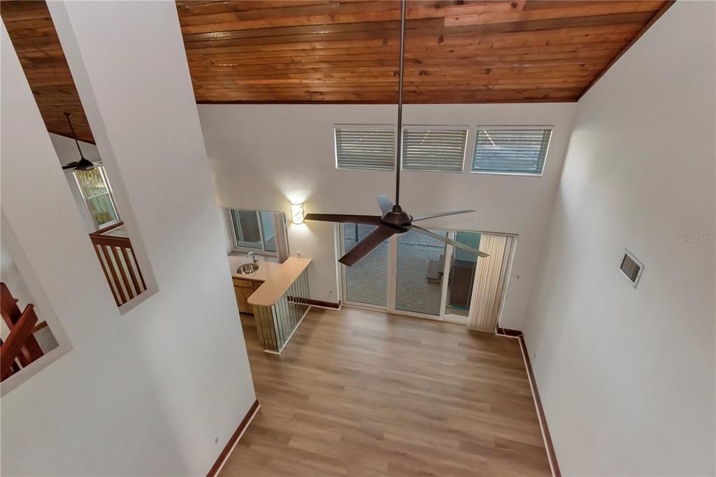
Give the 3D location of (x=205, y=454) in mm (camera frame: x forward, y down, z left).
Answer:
(3006, 2096, 1478)

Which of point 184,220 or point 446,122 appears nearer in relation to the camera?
point 184,220

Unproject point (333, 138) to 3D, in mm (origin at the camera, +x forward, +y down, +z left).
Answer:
(4309, -1398, 346)

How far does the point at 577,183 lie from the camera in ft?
10.8

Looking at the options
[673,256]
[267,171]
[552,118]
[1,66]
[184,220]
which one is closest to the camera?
[1,66]

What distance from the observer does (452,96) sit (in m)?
3.68

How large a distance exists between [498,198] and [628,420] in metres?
2.73

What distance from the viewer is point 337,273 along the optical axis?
5.43 meters

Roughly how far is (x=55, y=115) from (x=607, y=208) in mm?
6953

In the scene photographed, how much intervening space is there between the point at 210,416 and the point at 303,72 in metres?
3.73

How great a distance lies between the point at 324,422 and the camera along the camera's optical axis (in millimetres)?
3682

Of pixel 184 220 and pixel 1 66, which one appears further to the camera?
pixel 184 220

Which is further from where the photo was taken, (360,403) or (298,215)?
(298,215)

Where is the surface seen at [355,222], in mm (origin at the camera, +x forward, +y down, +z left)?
(2246, -119, 18)

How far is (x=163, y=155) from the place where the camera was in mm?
2121

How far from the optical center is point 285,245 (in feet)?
18.8

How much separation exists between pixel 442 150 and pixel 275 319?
132 inches

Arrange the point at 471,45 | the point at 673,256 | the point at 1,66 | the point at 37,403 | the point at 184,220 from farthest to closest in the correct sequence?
the point at 471,45, the point at 184,220, the point at 673,256, the point at 37,403, the point at 1,66

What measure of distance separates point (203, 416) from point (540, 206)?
180 inches

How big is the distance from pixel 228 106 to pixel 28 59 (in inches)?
78.9

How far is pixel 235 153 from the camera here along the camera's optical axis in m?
4.75

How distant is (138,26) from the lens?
187 cm

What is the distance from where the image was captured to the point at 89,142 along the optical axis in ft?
17.9
